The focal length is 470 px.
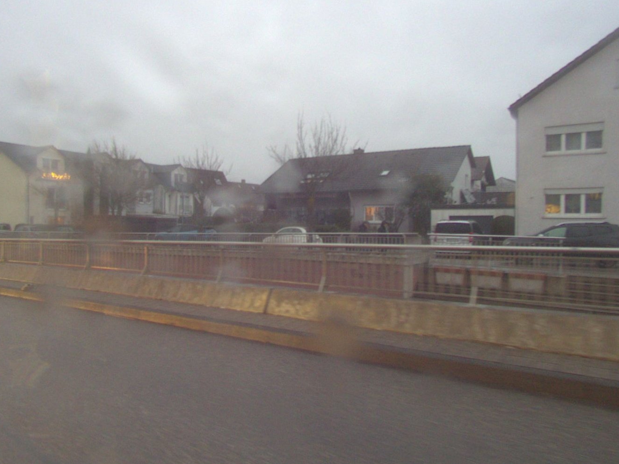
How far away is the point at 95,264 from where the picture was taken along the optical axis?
9.60m

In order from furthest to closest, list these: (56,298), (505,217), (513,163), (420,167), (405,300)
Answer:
1. (420,167)
2. (505,217)
3. (513,163)
4. (405,300)
5. (56,298)

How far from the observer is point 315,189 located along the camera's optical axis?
751 inches

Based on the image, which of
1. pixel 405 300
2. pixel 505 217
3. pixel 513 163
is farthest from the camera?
pixel 505 217

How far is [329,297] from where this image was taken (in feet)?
52.6

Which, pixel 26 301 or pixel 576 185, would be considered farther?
pixel 576 185

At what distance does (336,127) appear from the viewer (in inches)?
781

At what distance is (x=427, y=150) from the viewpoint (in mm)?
40494

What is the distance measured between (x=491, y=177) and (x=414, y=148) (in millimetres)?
19023

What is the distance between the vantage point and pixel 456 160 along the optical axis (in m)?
37.7

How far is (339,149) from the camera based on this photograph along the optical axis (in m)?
19.7

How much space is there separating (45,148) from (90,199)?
8.58m

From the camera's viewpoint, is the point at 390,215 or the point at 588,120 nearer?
the point at 588,120

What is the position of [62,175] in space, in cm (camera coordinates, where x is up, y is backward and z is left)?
(547, -4421, 2470)

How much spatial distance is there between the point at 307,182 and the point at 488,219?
14.1 metres

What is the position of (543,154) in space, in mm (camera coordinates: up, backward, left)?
(3487, -22617, -10642)

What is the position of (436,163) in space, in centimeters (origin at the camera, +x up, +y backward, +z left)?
(521, -3783, -989)

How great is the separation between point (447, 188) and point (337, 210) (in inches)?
345

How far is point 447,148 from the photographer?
39.9 m

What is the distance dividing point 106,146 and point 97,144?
282 cm

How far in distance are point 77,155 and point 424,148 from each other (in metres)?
32.0

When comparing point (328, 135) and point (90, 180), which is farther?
point (90, 180)

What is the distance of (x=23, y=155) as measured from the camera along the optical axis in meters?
42.7
